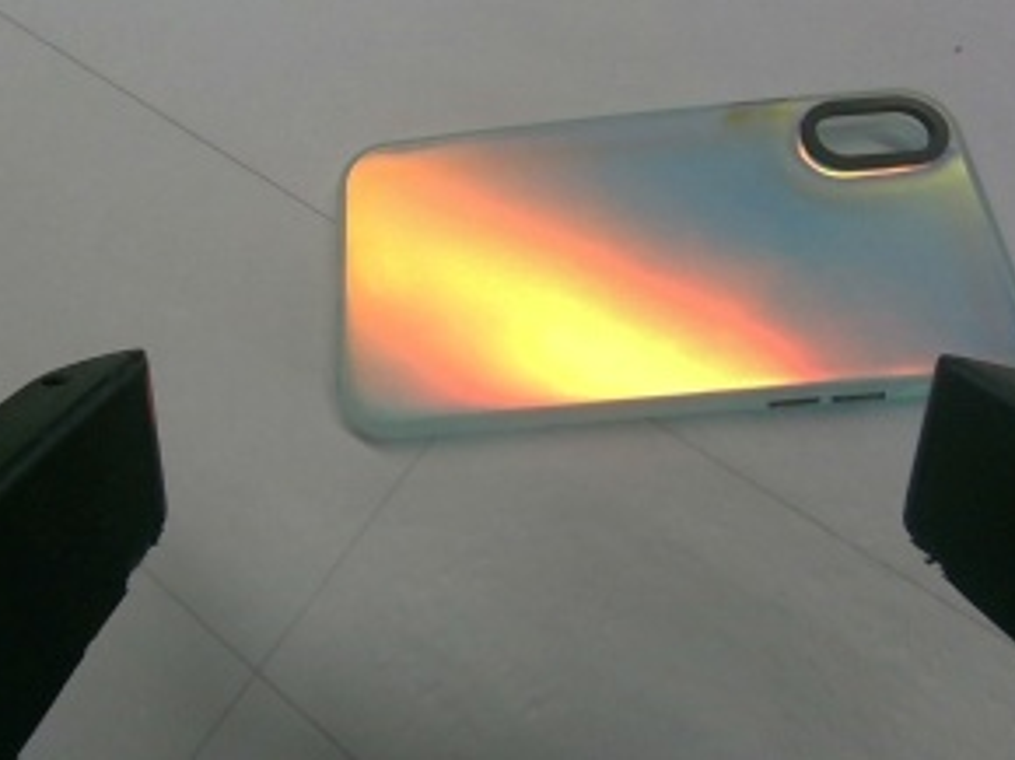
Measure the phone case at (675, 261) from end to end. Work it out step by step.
Physical span ≈ 15.3 cm
Edge pixels: (346, 287), (999, 236)
Apparent span = √((999 − 346)² + (287 − 236)²) = 655 px
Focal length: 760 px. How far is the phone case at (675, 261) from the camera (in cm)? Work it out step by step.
Depth = focal length × physical span / apparent span = 760 × 15.3 / 655 = 17.8 cm
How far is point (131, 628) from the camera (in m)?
0.166
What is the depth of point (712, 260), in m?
0.180
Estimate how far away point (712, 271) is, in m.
0.179
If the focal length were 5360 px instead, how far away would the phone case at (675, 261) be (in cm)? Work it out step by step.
Depth = focal length × physical span / apparent span = 5360 × 15.3 / 655 = 125.2 cm
